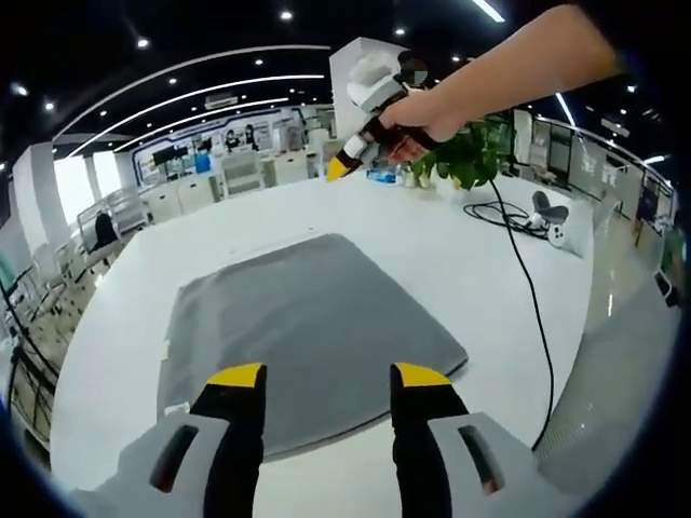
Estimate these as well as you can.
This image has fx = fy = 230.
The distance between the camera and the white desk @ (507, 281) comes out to 13.1 inches.
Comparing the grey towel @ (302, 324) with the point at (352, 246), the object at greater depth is the point at (352, 246).
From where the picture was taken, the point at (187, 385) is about 8.2 inches away.
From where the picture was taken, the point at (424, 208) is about 25.4 inches away.
